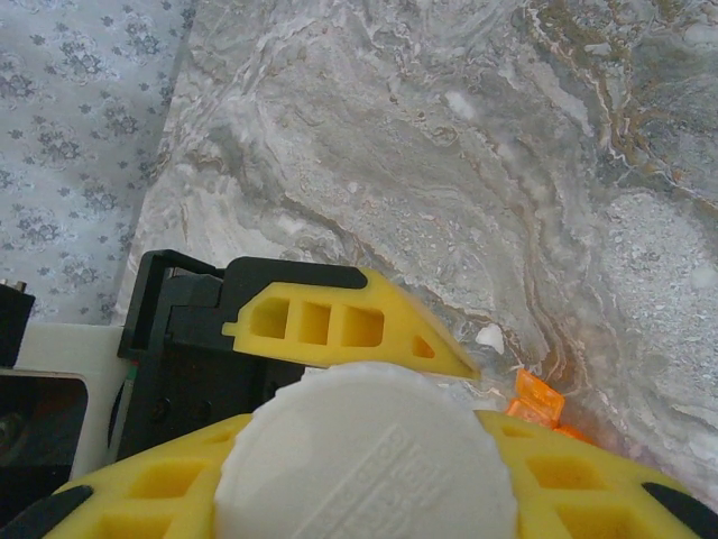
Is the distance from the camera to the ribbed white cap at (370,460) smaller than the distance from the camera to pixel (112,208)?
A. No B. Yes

B

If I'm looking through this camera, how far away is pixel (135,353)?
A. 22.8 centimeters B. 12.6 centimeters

B

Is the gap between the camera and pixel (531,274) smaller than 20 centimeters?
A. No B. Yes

A

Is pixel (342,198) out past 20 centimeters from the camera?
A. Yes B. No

A

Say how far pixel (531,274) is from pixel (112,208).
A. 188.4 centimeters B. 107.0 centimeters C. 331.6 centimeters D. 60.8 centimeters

D

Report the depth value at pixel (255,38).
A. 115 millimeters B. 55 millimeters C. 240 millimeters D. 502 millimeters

D

